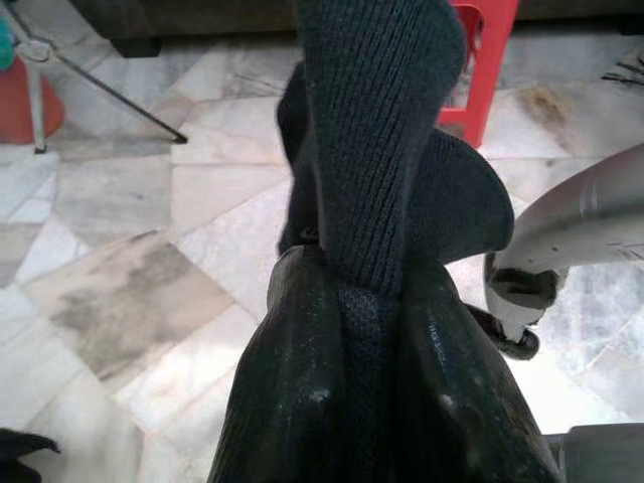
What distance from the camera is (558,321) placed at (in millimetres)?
843

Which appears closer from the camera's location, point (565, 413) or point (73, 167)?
point (565, 413)

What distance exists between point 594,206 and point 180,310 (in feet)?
2.663

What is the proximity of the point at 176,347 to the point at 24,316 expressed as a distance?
0.378 meters

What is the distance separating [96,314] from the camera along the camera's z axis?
0.925 m

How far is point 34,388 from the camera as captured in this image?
0.861 m

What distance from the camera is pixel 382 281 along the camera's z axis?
72 mm

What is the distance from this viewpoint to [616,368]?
797 millimetres

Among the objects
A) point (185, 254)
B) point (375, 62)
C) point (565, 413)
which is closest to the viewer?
point (375, 62)

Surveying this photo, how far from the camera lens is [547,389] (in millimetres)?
788

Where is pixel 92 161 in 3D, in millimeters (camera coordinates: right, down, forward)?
(-642, -216, 1121)

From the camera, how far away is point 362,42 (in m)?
0.067

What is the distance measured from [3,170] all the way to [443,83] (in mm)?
1398

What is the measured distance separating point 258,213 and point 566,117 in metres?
0.885

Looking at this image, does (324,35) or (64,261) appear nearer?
(324,35)

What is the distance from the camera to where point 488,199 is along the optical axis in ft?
0.382

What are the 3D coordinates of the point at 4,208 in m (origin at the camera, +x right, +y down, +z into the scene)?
(-0.840, -0.081, 1.066)

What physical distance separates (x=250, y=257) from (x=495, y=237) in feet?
2.866

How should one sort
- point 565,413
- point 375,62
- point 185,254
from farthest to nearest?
point 185,254, point 565,413, point 375,62

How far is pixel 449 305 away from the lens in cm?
6.6

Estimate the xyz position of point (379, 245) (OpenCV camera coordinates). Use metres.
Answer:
(0.010, 0.001, 0.072)

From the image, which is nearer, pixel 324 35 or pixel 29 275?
pixel 324 35

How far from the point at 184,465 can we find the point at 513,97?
4.047 ft
